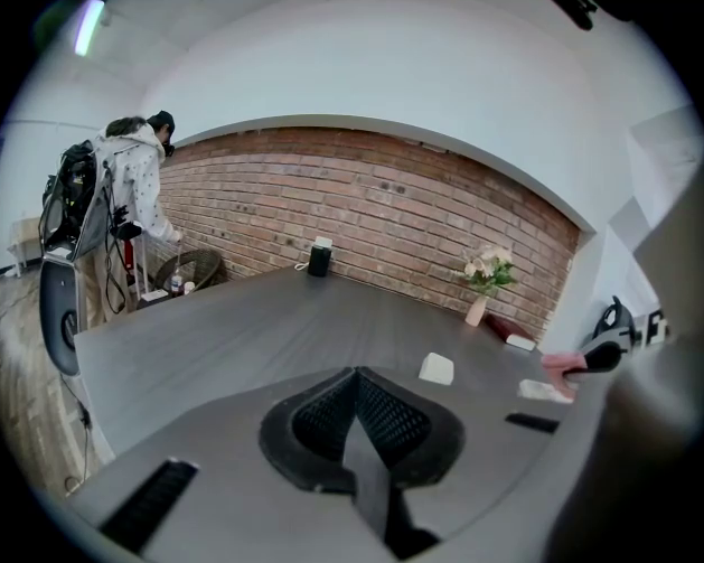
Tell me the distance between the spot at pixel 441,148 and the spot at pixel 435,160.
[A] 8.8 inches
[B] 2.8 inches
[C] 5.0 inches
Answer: B
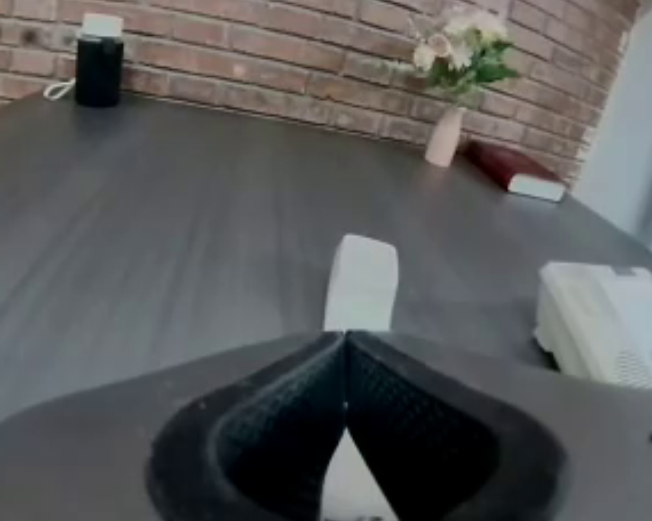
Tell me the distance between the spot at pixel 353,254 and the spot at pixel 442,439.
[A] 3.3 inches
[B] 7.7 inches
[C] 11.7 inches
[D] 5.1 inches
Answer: B
